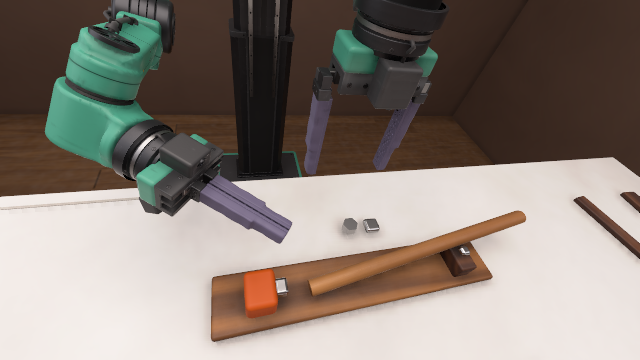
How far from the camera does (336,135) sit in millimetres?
1967

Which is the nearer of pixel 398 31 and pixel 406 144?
pixel 398 31

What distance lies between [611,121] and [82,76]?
7.018 feet

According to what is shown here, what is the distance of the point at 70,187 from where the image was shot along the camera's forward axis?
1.31m

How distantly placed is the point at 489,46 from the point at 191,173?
2.44 meters

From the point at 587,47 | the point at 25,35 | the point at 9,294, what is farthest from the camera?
the point at 587,47

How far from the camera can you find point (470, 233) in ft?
1.58

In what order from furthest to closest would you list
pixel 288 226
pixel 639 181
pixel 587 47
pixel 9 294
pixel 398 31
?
pixel 587 47, pixel 639 181, pixel 9 294, pixel 288 226, pixel 398 31

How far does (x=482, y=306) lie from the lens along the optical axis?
0.47 metres

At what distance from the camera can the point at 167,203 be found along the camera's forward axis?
10.18 inches

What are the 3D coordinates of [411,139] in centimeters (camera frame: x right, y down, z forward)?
(72.7, -32.2, 210.5)

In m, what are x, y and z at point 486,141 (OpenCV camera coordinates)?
(1.340, -0.310, 2.134)

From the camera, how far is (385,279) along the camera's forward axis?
458mm

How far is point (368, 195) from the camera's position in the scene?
59.9 cm

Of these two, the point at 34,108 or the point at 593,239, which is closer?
the point at 593,239

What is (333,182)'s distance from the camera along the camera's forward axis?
60.6 centimetres

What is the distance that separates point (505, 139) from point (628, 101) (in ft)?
2.18

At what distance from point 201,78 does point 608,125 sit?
2.33 metres

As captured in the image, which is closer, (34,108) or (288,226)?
(288,226)

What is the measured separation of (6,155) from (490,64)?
10.216 feet

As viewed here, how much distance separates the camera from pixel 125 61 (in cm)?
25.4

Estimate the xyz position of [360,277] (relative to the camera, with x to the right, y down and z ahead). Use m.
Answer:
(0.065, 0.155, 0.422)

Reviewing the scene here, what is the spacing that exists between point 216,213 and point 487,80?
235.5cm
